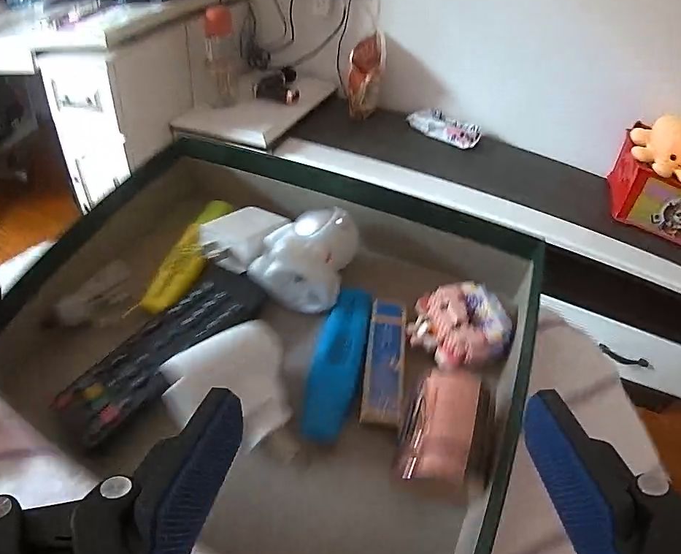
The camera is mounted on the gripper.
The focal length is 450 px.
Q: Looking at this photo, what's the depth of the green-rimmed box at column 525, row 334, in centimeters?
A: About 22.4 cm from the camera.
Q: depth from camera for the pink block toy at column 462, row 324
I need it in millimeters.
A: I'd estimate 250 mm.
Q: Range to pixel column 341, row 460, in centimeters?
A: Maybe 21.3 cm.
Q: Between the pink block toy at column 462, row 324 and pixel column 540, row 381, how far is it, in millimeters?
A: About 63 mm apart.
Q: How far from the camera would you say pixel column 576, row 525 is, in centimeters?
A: Close to 7.2 cm.
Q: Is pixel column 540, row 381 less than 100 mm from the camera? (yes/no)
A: No
